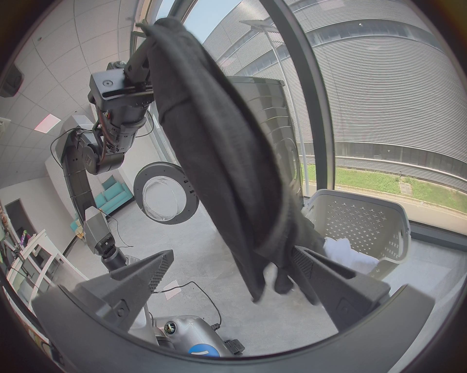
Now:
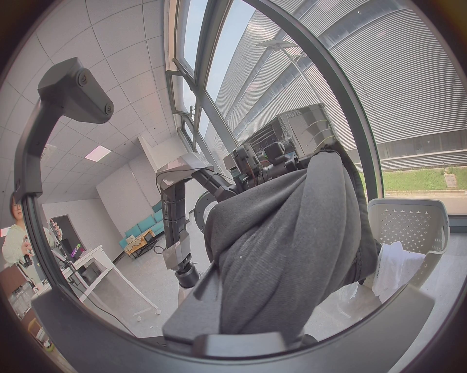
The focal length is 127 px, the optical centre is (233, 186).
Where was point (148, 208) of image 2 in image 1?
[97, 185]
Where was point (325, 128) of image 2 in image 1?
[280, 106]
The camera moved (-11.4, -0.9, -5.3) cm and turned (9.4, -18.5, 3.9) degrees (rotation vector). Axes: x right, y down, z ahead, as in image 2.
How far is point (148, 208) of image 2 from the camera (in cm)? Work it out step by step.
Same point in image 1: (97, 185)
Lens distortion: too large to triangulate
Depth by eye ≈ 418.1 cm
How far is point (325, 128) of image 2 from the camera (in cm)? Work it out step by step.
Same point in image 1: (280, 106)
Lens distortion: too large to triangulate
Depth by eye ≈ 47.0 cm
